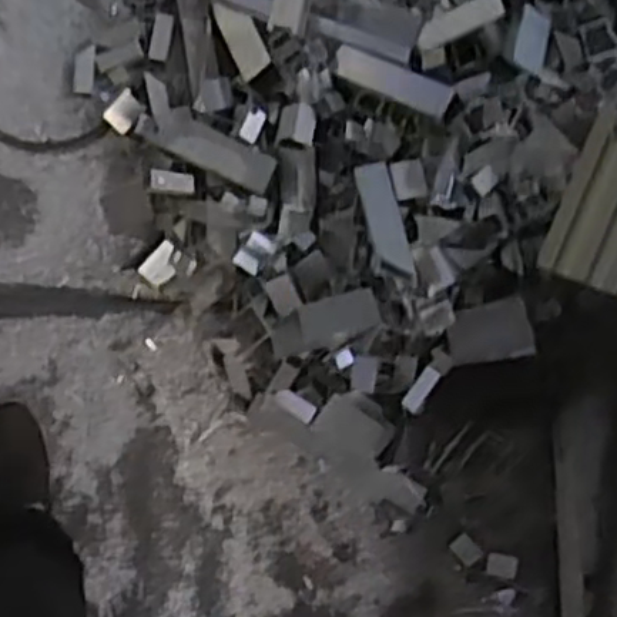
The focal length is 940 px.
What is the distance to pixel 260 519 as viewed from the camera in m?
1.318

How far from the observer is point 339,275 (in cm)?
130.2

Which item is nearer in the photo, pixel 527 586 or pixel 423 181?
pixel 423 181

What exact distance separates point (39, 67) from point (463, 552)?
3.000ft

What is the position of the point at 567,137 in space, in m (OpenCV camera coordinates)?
(0.332, -0.219, 1.226)

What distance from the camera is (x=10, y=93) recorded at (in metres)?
1.317

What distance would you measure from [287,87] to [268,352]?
0.361 m

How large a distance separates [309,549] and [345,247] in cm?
43.0

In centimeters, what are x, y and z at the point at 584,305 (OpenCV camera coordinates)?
(35.8, -0.3, 123.4)

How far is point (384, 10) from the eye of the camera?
4.074 feet

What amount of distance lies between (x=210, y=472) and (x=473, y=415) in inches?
14.73

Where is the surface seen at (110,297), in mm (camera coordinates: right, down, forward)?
(-276, -16, 1305)

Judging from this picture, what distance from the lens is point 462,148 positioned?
1.198 metres

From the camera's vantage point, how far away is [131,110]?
51.96 inches

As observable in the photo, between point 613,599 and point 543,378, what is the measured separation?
0.976ft

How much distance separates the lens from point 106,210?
131.0cm

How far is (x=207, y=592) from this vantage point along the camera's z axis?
4.240 feet

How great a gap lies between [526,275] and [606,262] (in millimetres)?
119

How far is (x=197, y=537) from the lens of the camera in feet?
4.254
